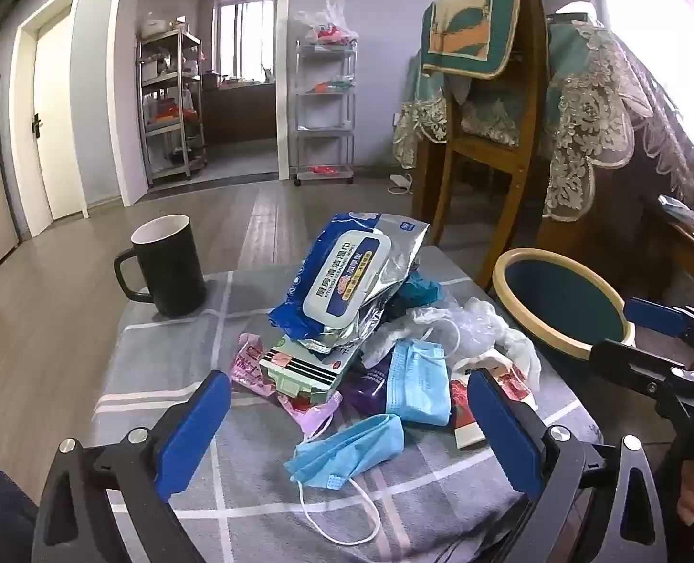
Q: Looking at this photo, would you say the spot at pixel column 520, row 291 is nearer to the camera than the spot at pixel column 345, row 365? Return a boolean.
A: false
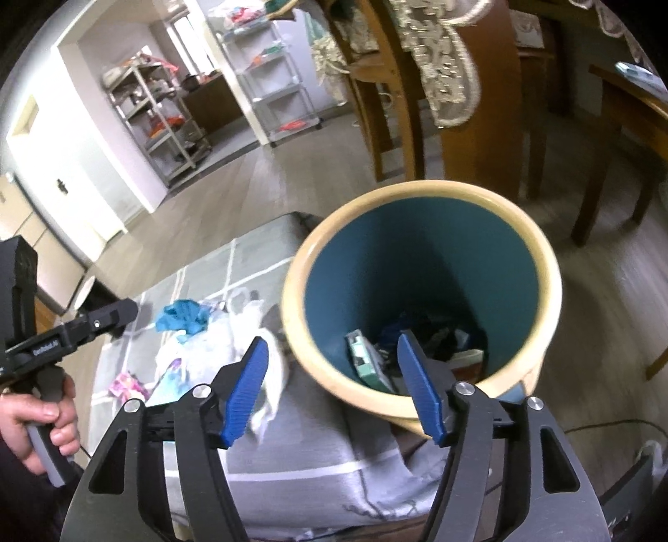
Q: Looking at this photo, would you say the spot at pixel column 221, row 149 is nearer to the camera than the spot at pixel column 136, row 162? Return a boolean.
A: false
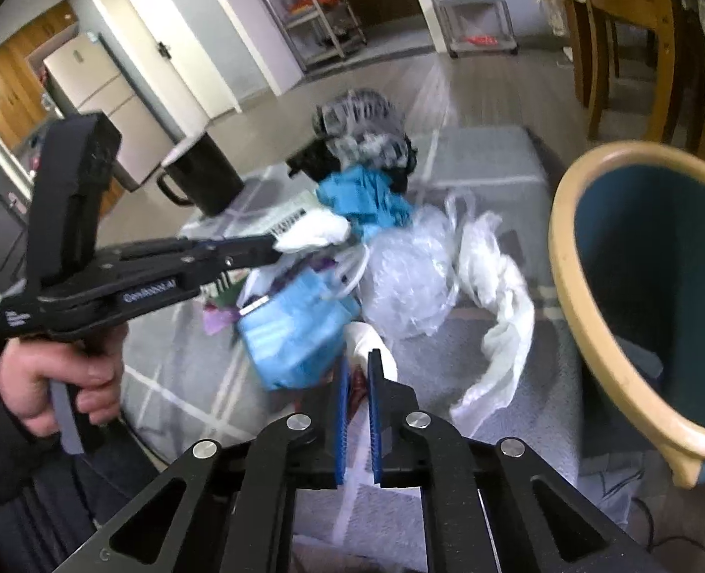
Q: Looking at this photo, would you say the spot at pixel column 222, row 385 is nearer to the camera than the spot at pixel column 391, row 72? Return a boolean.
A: true
